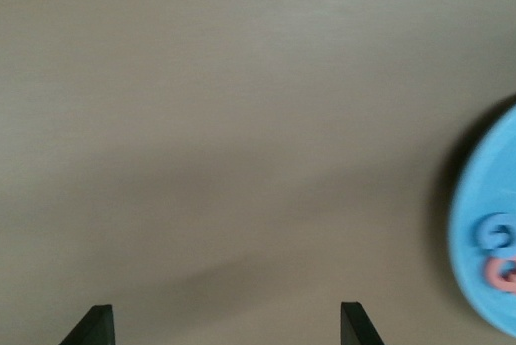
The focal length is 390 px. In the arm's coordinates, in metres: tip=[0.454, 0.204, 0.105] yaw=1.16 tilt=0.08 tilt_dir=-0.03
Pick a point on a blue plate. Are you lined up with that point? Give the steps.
Blue plate: at (511, 203)
Spot straight below the gripper: (231, 224)
Gap right in the image: about 0.203 m
Gap up in the image: about 0.011 m
Image right, in the arm's axes = (cos(yaw), sin(yaw)) = (cos(1.16), sin(1.16)) = (0.399, 0.917)
Image up, in the arm's axes = (-sin(yaw), cos(yaw)) = (-0.917, 0.399)
Move = gap right * image right + gap up * image up = 0.203 * (0.399, 0.917) + 0.011 * (-0.917, 0.399) = (0.071, 0.191) m
Target = tip + move = (0.454, 0.204) + (0.071, 0.191) = (0.525, 0.395) m
Length of the move = sqrt(0.071^2 + 0.191^2) = 0.204 m
Lined up (within 0.02 m)? 0.204 >= 0.02, so no
